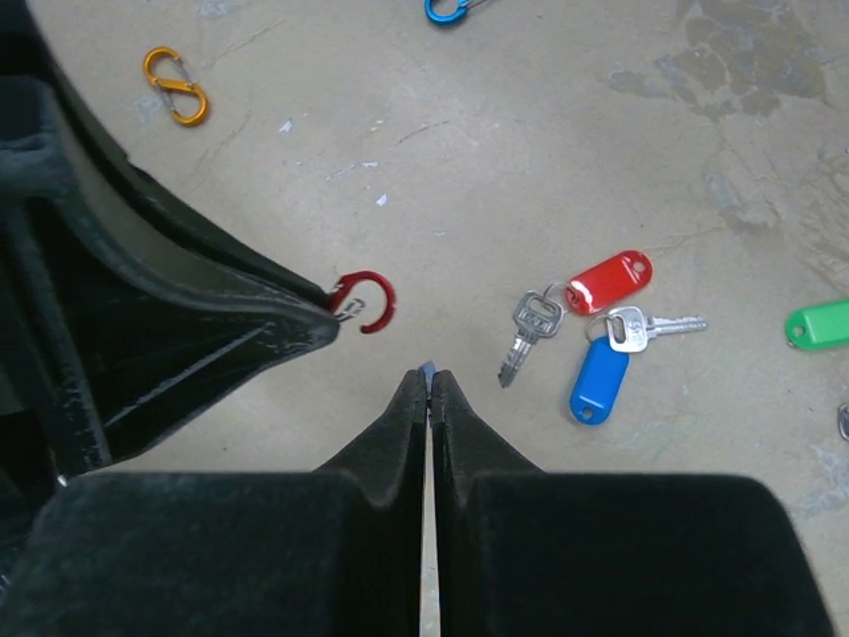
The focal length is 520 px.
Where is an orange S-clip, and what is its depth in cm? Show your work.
Pixel: (163, 85)
Endpoints: (161, 96), (189, 77)
Span in pixels = sqrt((189 - 161)^2 + (96 - 77)^2) = 34 px
Physical span: about 1.9 cm
Depth = focal length * physical span / span in pixels = 520 * 1.9 / 34 = 29.1 cm
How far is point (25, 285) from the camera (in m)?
0.082
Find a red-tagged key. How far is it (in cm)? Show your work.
Pixel: (624, 275)
Endpoints: (567, 303), (649, 262)
Span in pixels = sqrt((649 - 567)^2 + (303 - 262)^2) = 92 px
Physical span: about 4.9 cm
Depth = focal length * physical span / span in pixels = 520 * 4.9 / 92 = 27.7 cm
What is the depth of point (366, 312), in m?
0.287
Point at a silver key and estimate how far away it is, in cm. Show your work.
Pixel: (535, 324)
Endpoints: (503, 387), (547, 299)
Span in pixels = sqrt((547 - 503)^2 + (387 - 299)^2) = 98 px
Physical span: about 5.3 cm
Depth = focal length * physical span / span in pixels = 520 * 5.3 / 98 = 28.1 cm
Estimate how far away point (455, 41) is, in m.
0.294
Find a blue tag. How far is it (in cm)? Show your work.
Pixel: (593, 392)
Endpoints: (584, 422), (611, 348)
Span in pixels = sqrt((611 - 584)^2 + (422 - 348)^2) = 79 px
Physical span: about 4.1 cm
Depth = focal length * physical span / span in pixels = 520 * 4.1 / 79 = 27.0 cm
